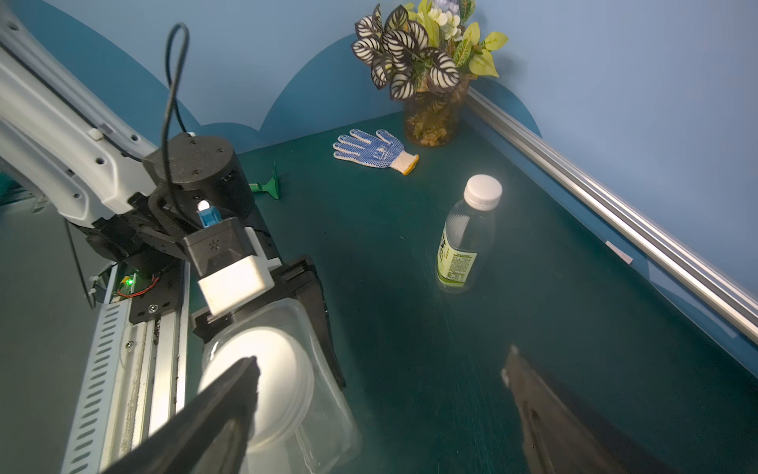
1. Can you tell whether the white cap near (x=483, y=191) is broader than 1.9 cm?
yes
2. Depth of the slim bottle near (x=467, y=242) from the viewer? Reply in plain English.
Looking through the camera, the slim bottle near (x=467, y=242) is about 34.5 cm away.
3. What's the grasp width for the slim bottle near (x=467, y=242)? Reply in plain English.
The slim bottle near (x=467, y=242) measures 6.4 cm across.
